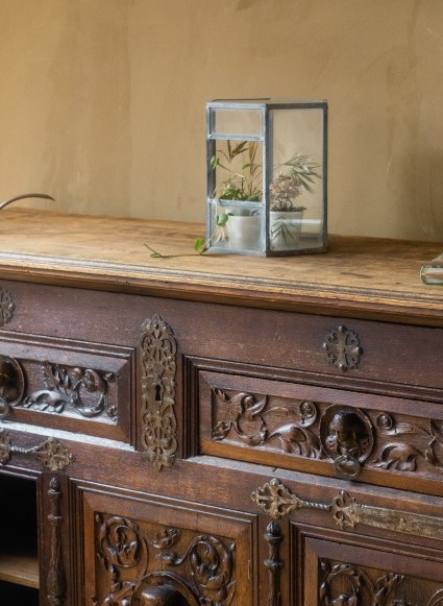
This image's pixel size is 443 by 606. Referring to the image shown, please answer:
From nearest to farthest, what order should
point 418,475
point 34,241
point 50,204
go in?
point 418,475
point 34,241
point 50,204

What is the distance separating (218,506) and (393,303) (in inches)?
19.4

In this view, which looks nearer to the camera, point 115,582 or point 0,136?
point 115,582

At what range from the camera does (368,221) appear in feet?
8.51

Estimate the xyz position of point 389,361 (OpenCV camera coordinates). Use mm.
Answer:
(246, 86, 2063)

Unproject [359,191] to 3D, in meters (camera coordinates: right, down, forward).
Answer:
(0.25, -0.20, 2.60)

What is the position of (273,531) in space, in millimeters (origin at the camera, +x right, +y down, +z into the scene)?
(82, 359, 2206)

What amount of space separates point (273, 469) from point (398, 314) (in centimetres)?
36

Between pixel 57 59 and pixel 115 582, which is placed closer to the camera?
pixel 115 582

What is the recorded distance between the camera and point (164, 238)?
258 centimetres

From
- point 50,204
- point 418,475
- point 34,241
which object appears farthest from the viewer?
point 50,204

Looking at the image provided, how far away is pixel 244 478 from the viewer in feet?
7.33

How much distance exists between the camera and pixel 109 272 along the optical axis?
2293 mm

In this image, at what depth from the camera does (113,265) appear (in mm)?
2297

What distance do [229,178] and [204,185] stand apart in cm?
38

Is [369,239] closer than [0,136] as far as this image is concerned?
Yes

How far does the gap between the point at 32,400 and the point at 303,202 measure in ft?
1.93

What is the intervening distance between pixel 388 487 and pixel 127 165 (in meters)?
1.06

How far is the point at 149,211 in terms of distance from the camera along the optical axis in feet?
9.43

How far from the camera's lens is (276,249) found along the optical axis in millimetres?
2340

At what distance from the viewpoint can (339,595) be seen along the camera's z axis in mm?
2176

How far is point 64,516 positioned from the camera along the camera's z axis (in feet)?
8.06

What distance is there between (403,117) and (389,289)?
1.95ft
